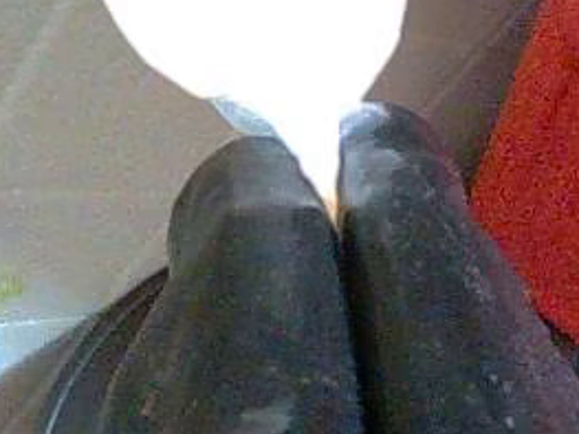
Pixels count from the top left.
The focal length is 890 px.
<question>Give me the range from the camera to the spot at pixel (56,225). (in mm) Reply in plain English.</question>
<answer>Seen from the camera, the spot at pixel (56,225) lies at a depth of 358 millimeters.</answer>
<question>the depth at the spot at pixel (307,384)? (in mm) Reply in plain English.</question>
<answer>The picture puts the spot at pixel (307,384) at a depth of 58 millimeters.</answer>
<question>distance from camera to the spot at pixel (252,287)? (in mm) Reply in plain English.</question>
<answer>The depth of the spot at pixel (252,287) is 63 millimeters.</answer>
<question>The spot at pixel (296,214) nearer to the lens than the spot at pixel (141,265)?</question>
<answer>Yes</answer>
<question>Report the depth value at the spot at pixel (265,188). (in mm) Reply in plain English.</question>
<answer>Judging by eye, the spot at pixel (265,188) is 76 millimeters from the camera.</answer>
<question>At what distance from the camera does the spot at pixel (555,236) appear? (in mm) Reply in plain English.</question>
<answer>Along the camera's viewing axis, the spot at pixel (555,236) is 362 millimeters out.</answer>
